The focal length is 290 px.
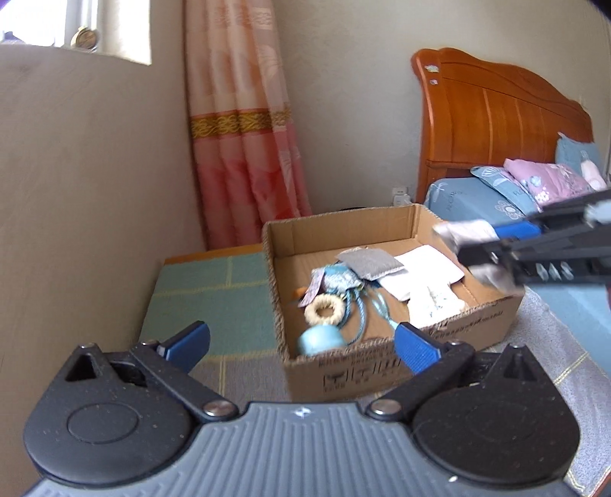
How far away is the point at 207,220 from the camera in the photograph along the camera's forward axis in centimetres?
81.3

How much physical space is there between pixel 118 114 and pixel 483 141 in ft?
4.530

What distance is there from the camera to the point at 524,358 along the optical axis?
0.072 metres

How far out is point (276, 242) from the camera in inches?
16.27

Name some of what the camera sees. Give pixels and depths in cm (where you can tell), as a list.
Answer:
- light blue cup [319,340]: 23.5 cm
- green mat [214,294]: 37.7 cm
- blue tasselled pouch [338,276]: 33.5 cm
- open cardboard box [401,367]
- straw ring [324,311]
- wooden headboard [492,126]: 103.4 cm

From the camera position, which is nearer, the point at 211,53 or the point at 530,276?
the point at 530,276

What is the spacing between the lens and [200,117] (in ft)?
2.239

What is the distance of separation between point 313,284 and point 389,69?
1171 millimetres

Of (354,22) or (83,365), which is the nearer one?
(83,365)

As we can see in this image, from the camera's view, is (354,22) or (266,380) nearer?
(266,380)

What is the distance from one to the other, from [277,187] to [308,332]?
66.4 cm

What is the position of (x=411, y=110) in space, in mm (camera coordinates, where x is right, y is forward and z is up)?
(510, 1138, 683)

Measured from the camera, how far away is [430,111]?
1000 mm

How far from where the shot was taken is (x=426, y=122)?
1.041 m

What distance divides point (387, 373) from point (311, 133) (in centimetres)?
110.5

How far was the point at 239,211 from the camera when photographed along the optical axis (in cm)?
81.7

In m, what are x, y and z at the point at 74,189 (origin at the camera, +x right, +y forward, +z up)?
(-0.232, 0.215, 0.069)

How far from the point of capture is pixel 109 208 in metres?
0.292
